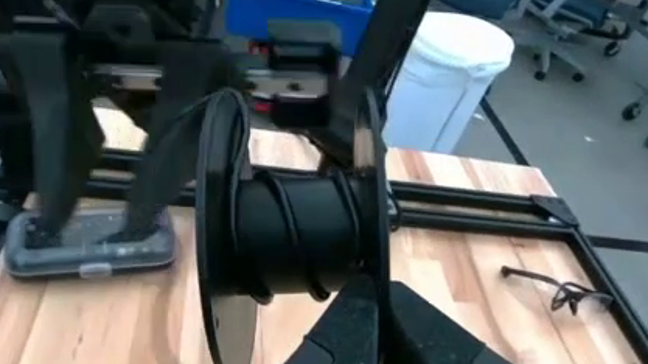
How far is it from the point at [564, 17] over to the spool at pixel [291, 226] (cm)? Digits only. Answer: 374.7
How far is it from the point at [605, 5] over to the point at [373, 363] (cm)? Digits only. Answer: 389.1
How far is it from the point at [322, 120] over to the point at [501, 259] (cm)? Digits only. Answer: 51.1
